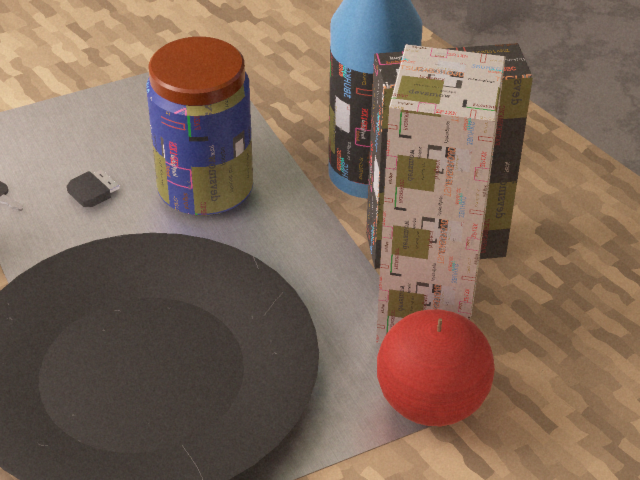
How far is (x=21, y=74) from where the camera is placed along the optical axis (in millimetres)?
1144

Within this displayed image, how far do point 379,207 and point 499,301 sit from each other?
11.5cm

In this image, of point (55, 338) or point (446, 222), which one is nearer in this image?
point (446, 222)

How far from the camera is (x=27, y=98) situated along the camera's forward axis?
111.8 centimetres

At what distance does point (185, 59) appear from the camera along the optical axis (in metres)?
0.948

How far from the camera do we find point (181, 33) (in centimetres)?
119.2

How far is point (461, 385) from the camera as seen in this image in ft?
2.662

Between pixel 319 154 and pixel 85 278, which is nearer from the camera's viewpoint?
pixel 85 278

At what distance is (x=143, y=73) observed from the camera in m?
1.146

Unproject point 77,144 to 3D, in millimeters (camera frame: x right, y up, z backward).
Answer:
(-203, 80, -1070)

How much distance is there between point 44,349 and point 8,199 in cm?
17.0

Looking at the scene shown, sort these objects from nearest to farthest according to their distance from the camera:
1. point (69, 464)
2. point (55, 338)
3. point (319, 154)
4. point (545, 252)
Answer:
point (69, 464), point (55, 338), point (545, 252), point (319, 154)

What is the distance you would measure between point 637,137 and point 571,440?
169.8 centimetres

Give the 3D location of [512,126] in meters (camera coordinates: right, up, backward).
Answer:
(0.134, 0.079, -0.888)

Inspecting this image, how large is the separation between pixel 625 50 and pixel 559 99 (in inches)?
9.22

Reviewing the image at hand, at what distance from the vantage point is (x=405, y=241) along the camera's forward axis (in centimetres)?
83.7

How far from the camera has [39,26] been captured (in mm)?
1199
